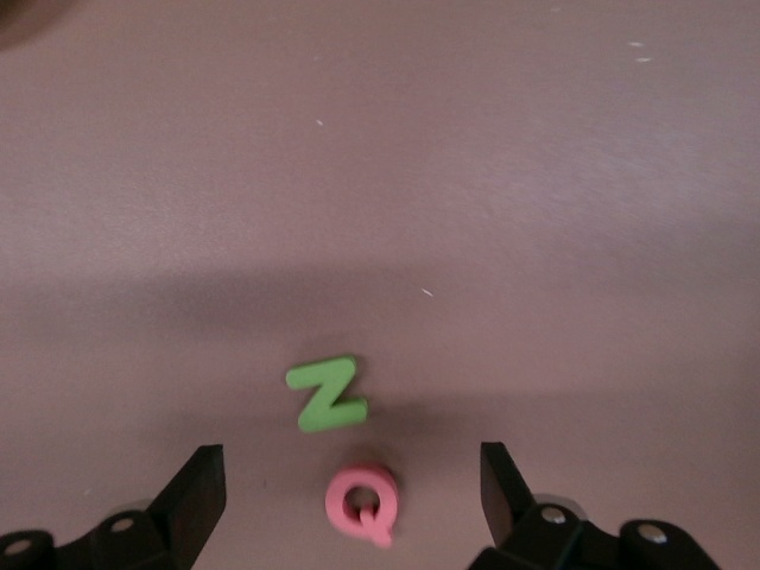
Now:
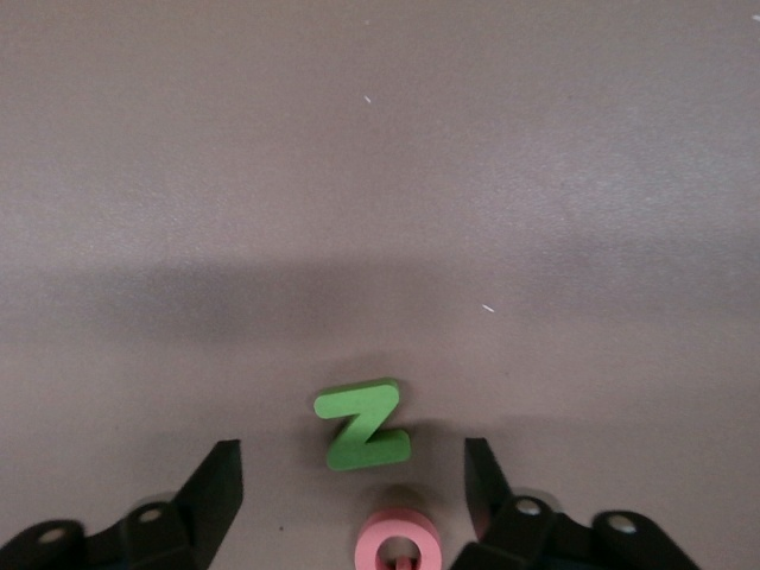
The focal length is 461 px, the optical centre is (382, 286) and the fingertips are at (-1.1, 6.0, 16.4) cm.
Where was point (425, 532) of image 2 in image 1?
[384, 482]
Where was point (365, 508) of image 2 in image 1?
[332, 463]
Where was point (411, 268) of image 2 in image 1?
[362, 262]
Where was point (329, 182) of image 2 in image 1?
[291, 192]
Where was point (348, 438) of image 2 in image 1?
[315, 405]
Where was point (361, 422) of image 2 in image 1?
[325, 391]
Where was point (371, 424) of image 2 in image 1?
[333, 393]
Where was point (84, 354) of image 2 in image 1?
[95, 344]
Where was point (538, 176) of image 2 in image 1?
[464, 181]
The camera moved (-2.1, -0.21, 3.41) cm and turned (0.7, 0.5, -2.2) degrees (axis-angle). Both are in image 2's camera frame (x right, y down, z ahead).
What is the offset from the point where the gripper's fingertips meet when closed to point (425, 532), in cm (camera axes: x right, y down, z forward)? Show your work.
Same point in image 1: (384, 482)
Lens distortion: small
With the camera's turn undone = (384, 482) rotated by (-0.7, -0.5, 2.2) degrees = (372, 489)
Parallax in x = 372 - 425 = -53 px
Pixels from centre = 372 - 382 = -10 px
Depth = (focal length · move right - pixels from centre · move ahead) / parallax = (461 · (-2.1) - (-10) · 3.41) / (-53) = (-968.1 - (-34.1)) / (-53) = -934 / (-53) = 17.6 cm
Right of the camera = (x - centre x) · depth / focal length = (425 - 382) · 17.6 / 461 = 1.6 cm
Down from the camera = (y - centre y) · depth / focal length = (532 - 286) · 17.6 / 461 = 9.4 cm
Offset = (right, down, depth) - fingertips = (1.6, 9.4, 17.6) - (-1.1, 6.0, 16.4) = (2.7, 3.4, 1.2) cm
Between the fingers? no
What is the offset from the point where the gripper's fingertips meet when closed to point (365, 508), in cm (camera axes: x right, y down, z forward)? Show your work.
Same point in image 1: (332, 463)
Lens distortion: small
With the camera's turn undone = (332, 463) rotated by (-0.7, -0.5, 2.2) degrees = (321, 468)
Parallax in x = 321 - 365 = -44 px
Pixels from centre = 321 - 382 = -61 px
Depth = (focal length · move right - pixels from centre · move ahead) / parallax = (461 · (-2.1) - (-61) · 3.41) / (-44) = (-968.1 - (-208.01)) / (-44) = -760.09 / (-44) = 17.3 cm
Right of the camera = (x - centre x) · depth / focal length = (365 - 382) · 17.3 / 461 = -0.6 cm
Down from the camera = (y - centre y) · depth / focal length = (508 - 286) · 17.3 / 461 = 8.3 cm
Offset = (right, down, depth) - fingertips = (-0.6, 8.3, 17.3) - (-1.1, 6.0, 16.4) = (0.5, 2.3, 0.9) cm
Between the fingers? no
